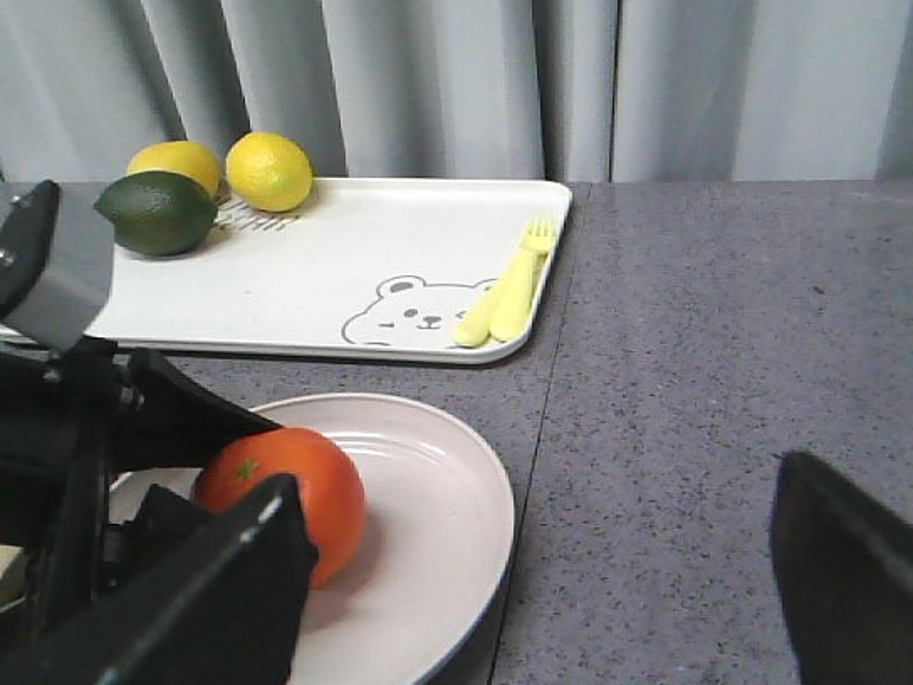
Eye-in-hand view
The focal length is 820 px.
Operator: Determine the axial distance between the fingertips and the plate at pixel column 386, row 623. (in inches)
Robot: 6.9
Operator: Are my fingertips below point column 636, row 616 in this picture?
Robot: no
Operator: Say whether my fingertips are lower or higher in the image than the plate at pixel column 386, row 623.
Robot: higher
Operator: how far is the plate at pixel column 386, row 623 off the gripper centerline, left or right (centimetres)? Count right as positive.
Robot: -6.4
